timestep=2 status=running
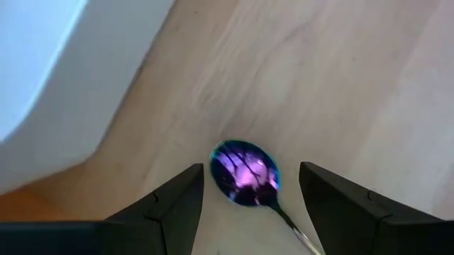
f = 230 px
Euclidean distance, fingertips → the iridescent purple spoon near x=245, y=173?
4 mm
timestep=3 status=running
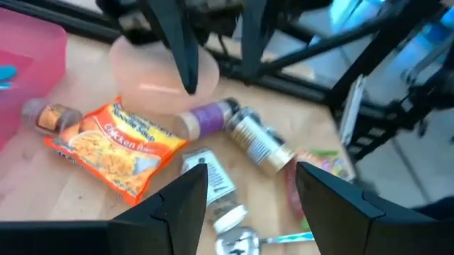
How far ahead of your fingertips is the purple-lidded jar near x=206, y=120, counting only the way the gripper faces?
239 mm
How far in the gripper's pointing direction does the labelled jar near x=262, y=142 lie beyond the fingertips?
224 mm
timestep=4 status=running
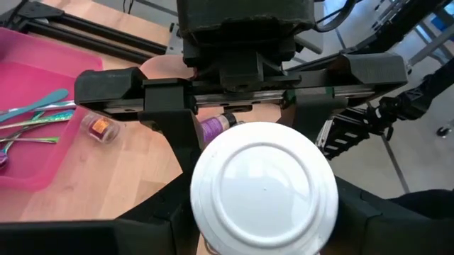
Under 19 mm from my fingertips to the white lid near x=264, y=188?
nope
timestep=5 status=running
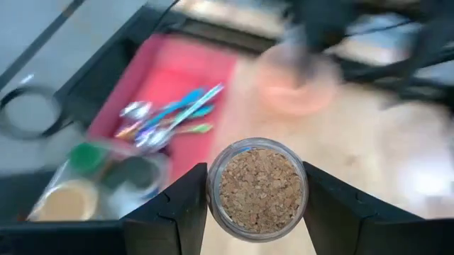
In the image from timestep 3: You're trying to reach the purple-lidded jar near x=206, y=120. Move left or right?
left
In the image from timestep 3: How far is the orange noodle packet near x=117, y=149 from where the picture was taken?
278 mm
